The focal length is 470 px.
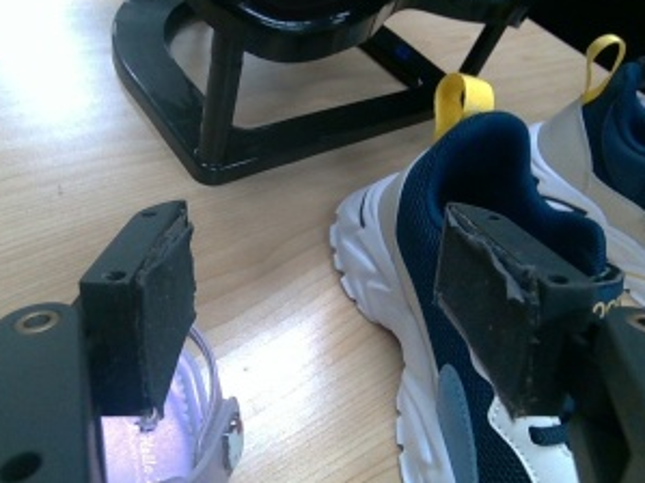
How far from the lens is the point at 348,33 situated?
0.750ft

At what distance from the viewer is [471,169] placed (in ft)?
0.725

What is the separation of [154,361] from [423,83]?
0.384 meters

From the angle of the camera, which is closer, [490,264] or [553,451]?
[490,264]

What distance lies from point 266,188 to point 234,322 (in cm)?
9.6

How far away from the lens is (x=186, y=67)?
0.342 metres

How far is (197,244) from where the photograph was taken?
24.6 cm

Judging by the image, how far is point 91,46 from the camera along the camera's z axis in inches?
12.90

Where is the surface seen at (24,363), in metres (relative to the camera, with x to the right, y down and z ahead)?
(-0.040, 0.016, 0.060)

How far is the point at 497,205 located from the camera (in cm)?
23.1

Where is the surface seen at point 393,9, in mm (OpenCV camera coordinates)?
(39, -129, 264)

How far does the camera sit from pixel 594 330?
0.253 ft

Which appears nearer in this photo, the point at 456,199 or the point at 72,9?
the point at 456,199

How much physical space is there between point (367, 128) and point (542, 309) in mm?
284

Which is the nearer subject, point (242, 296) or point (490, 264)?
point (490, 264)

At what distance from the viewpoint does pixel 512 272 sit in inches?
3.30

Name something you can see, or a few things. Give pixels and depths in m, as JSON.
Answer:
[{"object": "lilac sandal", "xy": [167, 447], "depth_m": 0.174}]

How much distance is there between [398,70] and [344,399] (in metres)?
0.312
